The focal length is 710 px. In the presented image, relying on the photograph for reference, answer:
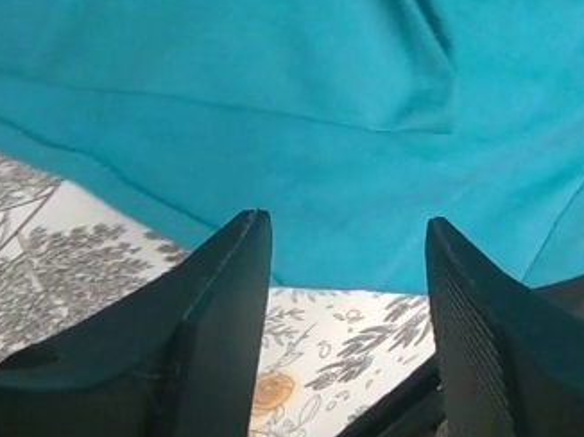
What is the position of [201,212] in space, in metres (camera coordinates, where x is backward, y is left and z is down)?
(-0.252, 0.031, -0.003)

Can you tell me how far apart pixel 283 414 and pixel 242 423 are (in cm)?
23.2

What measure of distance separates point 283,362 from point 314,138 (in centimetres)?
12.2

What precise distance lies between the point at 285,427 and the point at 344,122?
0.177 m

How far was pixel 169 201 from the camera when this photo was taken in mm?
246

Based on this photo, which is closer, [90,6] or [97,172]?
[90,6]

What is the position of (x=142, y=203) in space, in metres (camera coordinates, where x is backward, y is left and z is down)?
(-0.245, 0.051, -0.006)

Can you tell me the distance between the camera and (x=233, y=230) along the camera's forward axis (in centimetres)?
13.2

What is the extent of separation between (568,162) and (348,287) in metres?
0.109

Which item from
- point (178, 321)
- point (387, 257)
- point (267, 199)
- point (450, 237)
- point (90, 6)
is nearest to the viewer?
point (178, 321)

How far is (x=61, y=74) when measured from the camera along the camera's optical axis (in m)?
0.206

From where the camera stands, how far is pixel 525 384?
0.065 metres

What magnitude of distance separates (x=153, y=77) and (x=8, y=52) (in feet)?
0.134

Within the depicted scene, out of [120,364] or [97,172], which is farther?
[97,172]

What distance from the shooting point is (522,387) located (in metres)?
0.066

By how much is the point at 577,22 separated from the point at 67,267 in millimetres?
206

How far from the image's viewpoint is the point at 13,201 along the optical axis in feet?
0.769

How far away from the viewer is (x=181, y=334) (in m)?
0.086

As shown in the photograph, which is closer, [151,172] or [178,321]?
[178,321]

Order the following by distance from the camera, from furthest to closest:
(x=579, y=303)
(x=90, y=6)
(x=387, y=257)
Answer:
1. (x=579, y=303)
2. (x=387, y=257)
3. (x=90, y=6)

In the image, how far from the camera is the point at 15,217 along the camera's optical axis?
238 millimetres

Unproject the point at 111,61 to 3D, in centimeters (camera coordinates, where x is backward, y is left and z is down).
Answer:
(-20.8, 5.3, -4.6)

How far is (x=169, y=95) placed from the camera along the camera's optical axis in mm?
220
